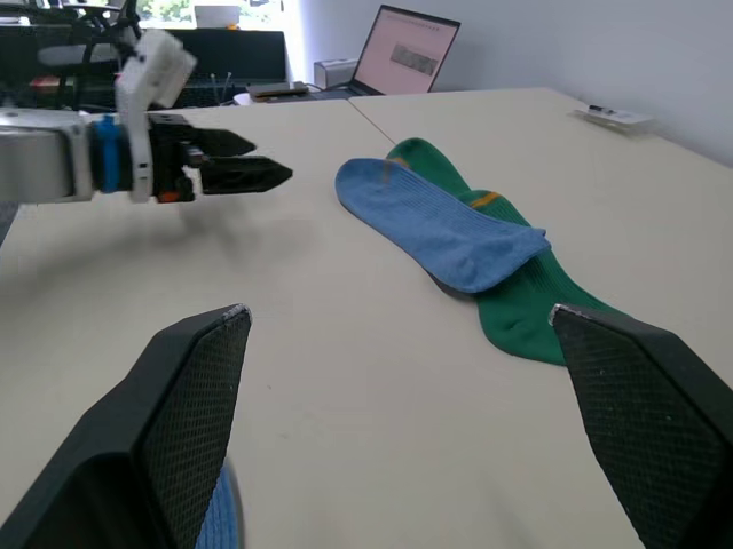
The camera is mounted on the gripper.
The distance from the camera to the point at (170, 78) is 33.8 centimeters.
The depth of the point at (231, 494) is 21.6 centimeters.
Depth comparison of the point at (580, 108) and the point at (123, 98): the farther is the point at (580, 108).
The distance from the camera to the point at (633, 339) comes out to 7.4 centimeters.
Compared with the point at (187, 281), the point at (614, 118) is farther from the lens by 39.3 centimeters.
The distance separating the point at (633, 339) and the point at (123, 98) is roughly 36.3 centimeters.
